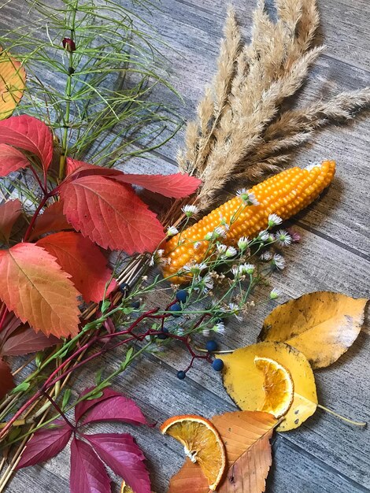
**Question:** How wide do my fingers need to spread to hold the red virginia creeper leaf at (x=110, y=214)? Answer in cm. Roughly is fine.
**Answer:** around 5 cm

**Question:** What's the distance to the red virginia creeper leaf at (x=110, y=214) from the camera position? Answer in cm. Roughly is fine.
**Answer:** around 59 cm

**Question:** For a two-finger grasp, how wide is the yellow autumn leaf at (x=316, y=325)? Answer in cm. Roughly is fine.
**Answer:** around 6 cm

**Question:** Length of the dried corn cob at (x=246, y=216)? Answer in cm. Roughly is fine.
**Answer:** around 16 cm

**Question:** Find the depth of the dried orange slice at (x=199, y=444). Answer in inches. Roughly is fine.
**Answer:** around 24 in

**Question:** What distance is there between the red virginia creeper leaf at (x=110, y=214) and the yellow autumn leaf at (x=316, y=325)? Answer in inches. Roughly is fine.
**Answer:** around 7 in

